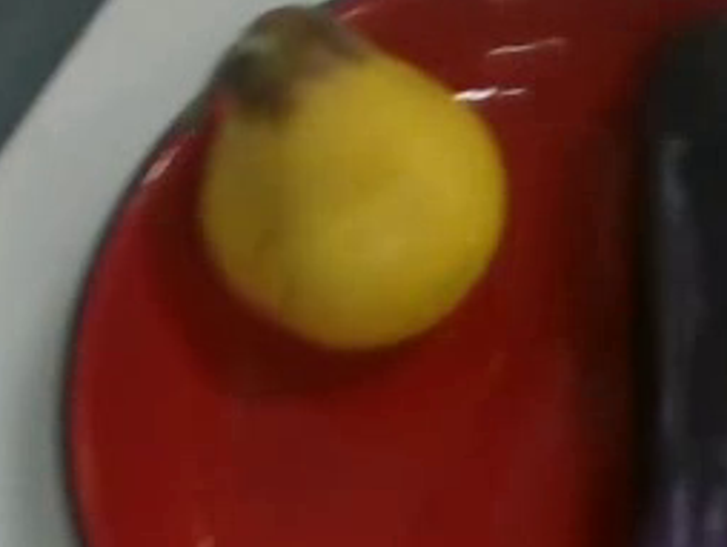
Suppose the eggplant slid a tiny bit left within the picture. Would its on-screen distance from the pear grow?
no
With the camera turned upside down around its lens axis, which side of the pear would the eggplant be on, left or right?
left
